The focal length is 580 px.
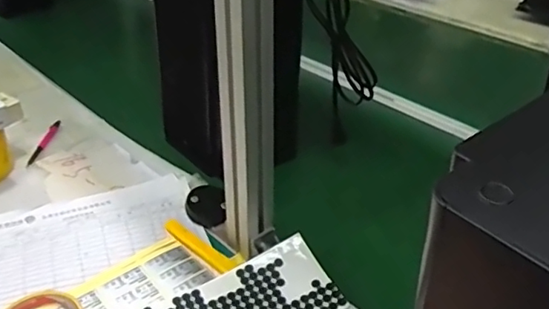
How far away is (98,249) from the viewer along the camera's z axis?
68.9cm

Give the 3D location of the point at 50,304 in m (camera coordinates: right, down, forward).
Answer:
(-0.238, 0.159, 0.617)

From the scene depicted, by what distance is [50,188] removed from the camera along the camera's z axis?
0.81 meters

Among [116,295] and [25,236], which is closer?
[116,295]

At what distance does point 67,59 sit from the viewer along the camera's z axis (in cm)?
176.4

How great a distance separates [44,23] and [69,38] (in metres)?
0.09

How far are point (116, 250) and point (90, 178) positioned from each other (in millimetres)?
172

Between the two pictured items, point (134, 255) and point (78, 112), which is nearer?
point (134, 255)

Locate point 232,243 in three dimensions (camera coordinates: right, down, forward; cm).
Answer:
(-5.0, 10.7, 69.9)

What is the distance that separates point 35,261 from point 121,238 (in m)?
0.10

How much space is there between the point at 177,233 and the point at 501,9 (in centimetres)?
117.8

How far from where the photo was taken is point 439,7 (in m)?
1.48

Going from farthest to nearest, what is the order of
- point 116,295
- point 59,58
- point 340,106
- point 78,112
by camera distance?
point 59,58
point 78,112
point 340,106
point 116,295

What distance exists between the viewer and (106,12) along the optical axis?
1.66m

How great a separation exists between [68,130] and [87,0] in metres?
0.80

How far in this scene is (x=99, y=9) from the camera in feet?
5.38

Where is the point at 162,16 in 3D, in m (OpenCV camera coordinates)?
(-0.156, -0.191, 0.804)

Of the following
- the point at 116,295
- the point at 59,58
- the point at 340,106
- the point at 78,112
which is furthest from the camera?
the point at 59,58

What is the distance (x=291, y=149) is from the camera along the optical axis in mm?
875

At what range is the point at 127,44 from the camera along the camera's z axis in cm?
180.3

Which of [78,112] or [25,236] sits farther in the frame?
[78,112]

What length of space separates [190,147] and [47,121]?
29.1cm

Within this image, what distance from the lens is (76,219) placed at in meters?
0.73
